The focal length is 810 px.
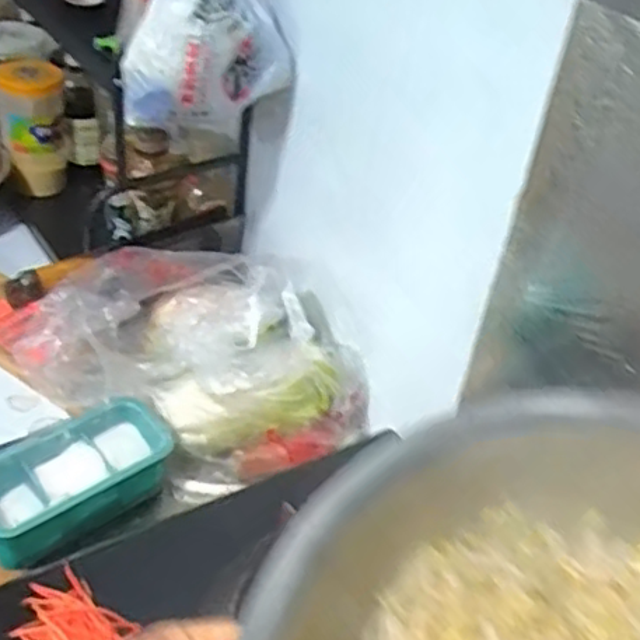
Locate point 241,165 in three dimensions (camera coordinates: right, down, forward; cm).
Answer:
(-9.7, -19.0, 98.6)

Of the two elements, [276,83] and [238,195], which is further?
[238,195]

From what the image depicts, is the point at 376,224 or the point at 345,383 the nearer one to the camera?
the point at 345,383

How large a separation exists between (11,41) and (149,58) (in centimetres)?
45.1

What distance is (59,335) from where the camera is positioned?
2.656 ft

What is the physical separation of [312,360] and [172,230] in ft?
0.810

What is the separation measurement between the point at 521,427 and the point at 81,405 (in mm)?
542

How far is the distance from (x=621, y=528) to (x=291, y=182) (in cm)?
59.9

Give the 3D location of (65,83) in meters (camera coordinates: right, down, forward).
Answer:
(-0.367, -0.341, 1.142)

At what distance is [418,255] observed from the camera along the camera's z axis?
42.19 inches

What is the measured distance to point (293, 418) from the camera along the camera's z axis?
87.7cm

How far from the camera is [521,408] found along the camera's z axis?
0.435 metres

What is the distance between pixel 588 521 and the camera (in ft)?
1.492

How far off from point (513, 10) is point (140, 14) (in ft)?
1.592

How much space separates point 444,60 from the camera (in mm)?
1045

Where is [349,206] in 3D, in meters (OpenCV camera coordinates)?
(0.037, -0.142, 1.004)

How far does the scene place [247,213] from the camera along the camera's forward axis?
100.7 centimetres

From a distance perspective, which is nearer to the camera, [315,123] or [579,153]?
[579,153]

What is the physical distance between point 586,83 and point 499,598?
34.1 cm

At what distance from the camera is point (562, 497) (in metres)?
0.452

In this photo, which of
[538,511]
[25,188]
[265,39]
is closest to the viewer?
[538,511]

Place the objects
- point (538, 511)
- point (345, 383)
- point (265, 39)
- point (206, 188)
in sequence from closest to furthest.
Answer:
1. point (538, 511)
2. point (265, 39)
3. point (345, 383)
4. point (206, 188)

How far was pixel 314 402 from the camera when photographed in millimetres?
883
